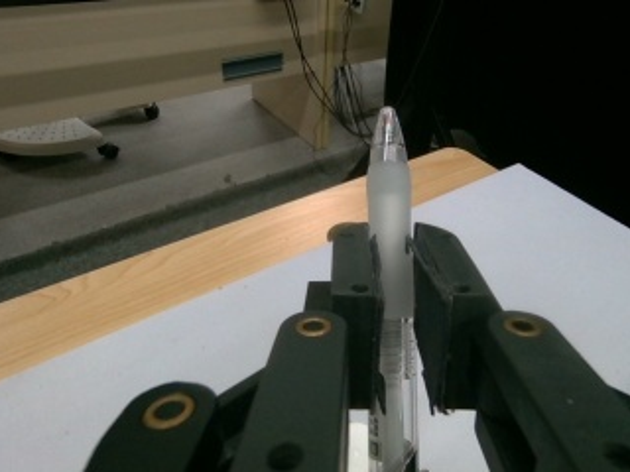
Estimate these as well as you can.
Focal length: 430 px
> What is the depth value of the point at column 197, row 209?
146 centimetres.
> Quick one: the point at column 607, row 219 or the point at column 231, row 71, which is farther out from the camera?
The point at column 231, row 71.
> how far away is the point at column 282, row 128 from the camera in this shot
189 centimetres.
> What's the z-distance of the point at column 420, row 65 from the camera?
130 centimetres.
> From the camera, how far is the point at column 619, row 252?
40 centimetres.
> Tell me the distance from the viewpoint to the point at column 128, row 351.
31 centimetres.
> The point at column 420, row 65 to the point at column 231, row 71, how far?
60 centimetres.
